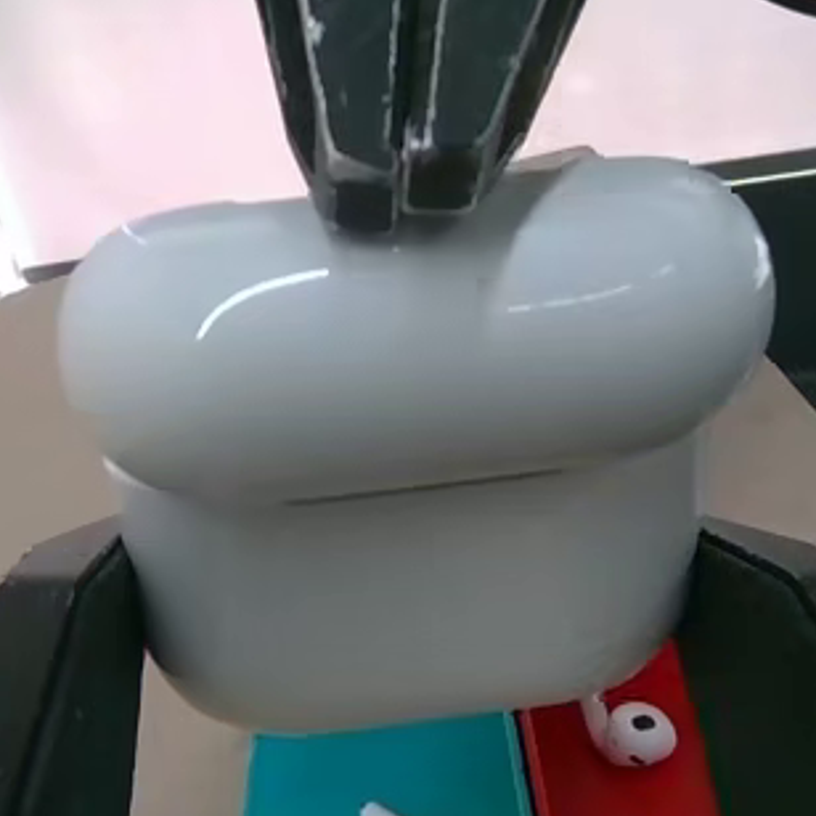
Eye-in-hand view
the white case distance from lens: 0.074 metres
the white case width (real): 0.047 metres
